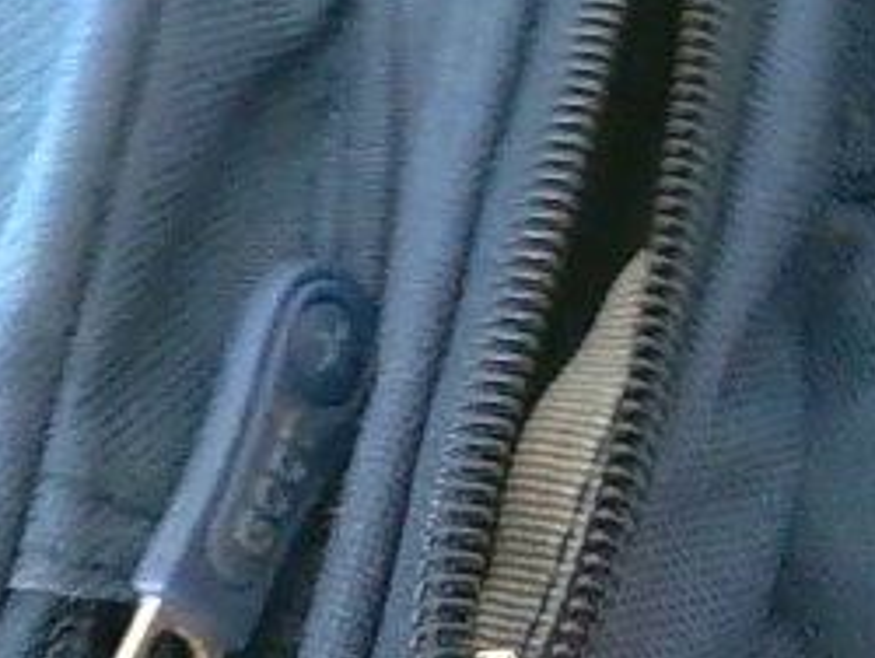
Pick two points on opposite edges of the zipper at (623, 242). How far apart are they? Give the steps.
Physical size ≈ 1.4 cm
Edge pixels: (513, 213), (709, 265)
Size in pixels = √((709 − 513)² + (265 − 213)²) = 203 px
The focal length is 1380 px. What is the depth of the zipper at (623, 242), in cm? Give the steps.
Depth = focal length × physical size / size in pixels = 1380 × 1.4 / 203 = 9.5 cm
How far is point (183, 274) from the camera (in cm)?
10.5
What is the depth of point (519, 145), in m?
0.095
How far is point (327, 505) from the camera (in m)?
0.104
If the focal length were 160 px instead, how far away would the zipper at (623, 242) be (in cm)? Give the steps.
Depth = focal length × physical size / size in pixels = 160 × 1.4 / 203 = 1.1 cm
